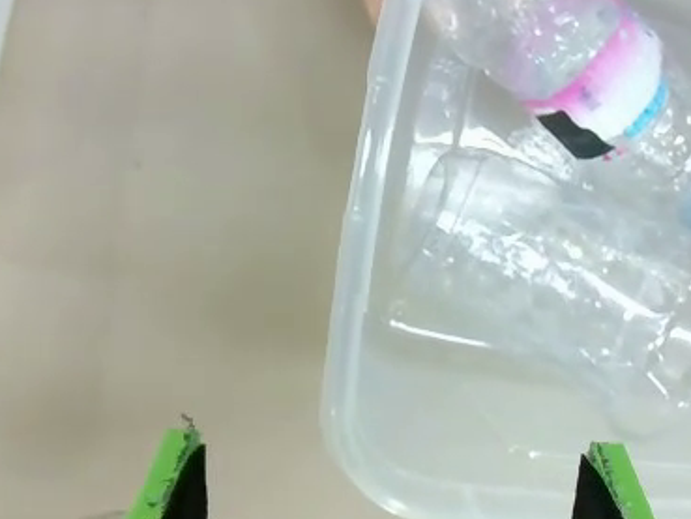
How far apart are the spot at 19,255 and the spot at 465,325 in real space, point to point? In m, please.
0.242 metres

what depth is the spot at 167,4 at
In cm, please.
32.9 centimetres

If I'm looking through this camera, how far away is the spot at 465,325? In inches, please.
13.9 inches

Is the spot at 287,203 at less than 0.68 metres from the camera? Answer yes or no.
yes

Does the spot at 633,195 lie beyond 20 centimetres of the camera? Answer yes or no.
yes

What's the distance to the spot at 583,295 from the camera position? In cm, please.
35.3 centimetres

